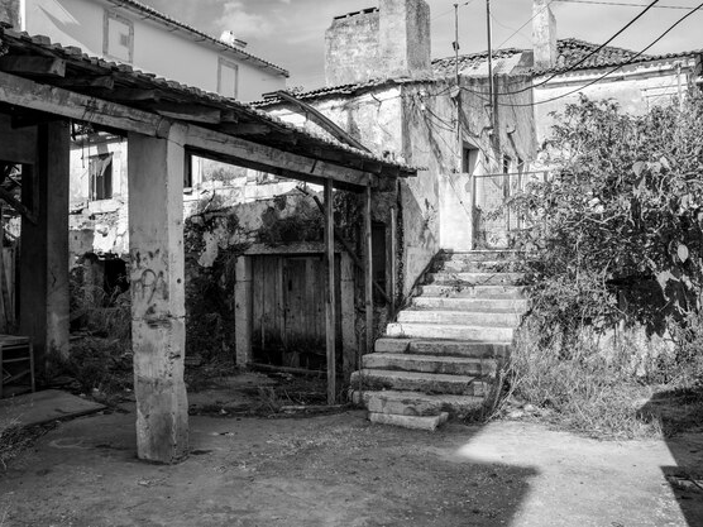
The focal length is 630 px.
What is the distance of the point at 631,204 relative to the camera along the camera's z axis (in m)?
8.59

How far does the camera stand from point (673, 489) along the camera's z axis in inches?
199

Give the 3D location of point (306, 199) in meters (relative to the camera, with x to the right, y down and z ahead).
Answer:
(-0.77, -1.11, 10.81)

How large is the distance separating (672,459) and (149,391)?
4872 mm

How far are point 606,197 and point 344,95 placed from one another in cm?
444

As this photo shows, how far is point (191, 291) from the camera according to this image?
12.0 metres

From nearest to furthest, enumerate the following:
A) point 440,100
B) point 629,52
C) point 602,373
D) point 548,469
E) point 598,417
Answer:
point 548,469, point 598,417, point 602,373, point 440,100, point 629,52

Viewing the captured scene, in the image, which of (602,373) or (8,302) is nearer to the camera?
(602,373)

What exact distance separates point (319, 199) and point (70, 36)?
1067cm

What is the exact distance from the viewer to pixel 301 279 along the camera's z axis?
11.2 metres

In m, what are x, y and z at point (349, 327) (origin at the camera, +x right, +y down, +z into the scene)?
(-0.03, 1.05, 10.21)

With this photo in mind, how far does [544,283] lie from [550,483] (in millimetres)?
4427

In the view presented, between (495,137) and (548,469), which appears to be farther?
(495,137)

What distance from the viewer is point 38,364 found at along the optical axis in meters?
9.39

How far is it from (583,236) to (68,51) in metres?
7.08

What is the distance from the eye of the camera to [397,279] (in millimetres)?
9837

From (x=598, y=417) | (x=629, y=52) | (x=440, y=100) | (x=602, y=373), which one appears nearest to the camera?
(x=598, y=417)

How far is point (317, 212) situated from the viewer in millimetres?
10686

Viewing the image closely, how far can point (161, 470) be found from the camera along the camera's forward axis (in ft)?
18.2

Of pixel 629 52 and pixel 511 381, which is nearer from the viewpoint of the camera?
pixel 511 381

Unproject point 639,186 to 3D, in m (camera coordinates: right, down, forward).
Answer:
(3.80, -1.02, 8.25)

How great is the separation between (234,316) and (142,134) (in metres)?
6.43

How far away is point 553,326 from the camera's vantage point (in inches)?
364
